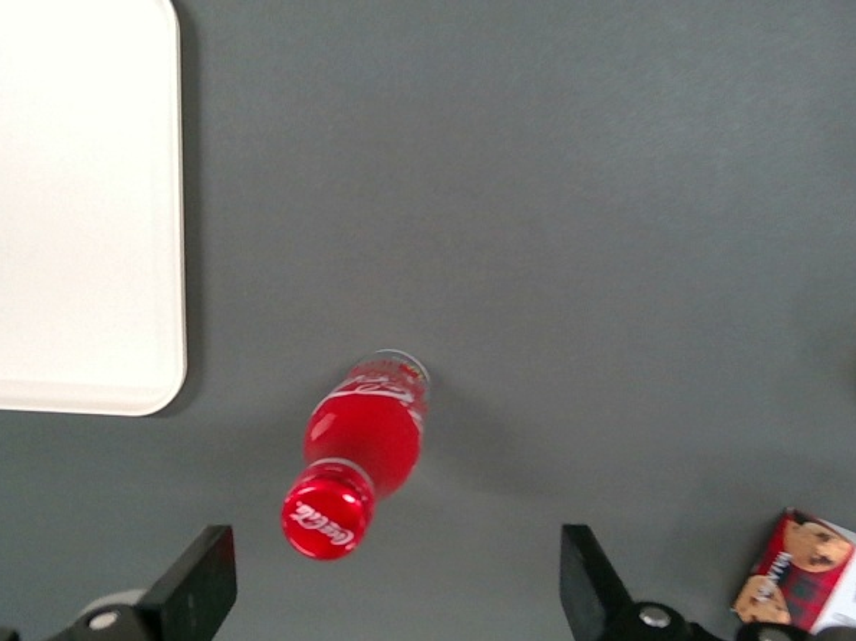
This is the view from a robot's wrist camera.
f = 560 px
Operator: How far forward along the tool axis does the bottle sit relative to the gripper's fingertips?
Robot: 84 millimeters from the fingertips.
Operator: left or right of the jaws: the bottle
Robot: Left for the bottle.
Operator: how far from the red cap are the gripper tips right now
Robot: Something like 42 millimeters.
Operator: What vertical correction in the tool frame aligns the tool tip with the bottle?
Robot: 6 millimeters up relative to the gripper axis.
